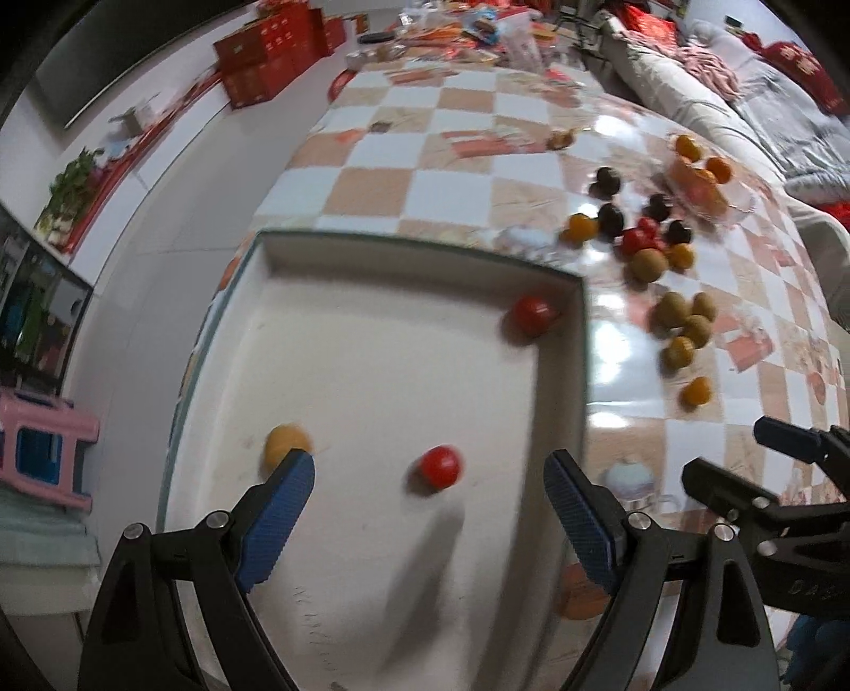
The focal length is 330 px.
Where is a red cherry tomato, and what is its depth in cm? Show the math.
Position in the image: (440, 466)
Edges: (425, 482), (457, 450)
Apparent span = √((457 − 425)² + (482 − 450)²) = 45 px
True span ≈ 2.2 cm
Depth = focal length × true span / apparent span = 330 × 2.2 / 45 = 16.1 cm
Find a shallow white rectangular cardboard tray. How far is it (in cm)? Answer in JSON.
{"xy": [330, 297], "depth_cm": 20.4}
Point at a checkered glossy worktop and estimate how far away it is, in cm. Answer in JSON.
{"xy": [456, 154], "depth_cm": 25.7}
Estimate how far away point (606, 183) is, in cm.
23.1
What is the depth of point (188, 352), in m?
0.824
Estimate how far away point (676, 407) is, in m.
0.178
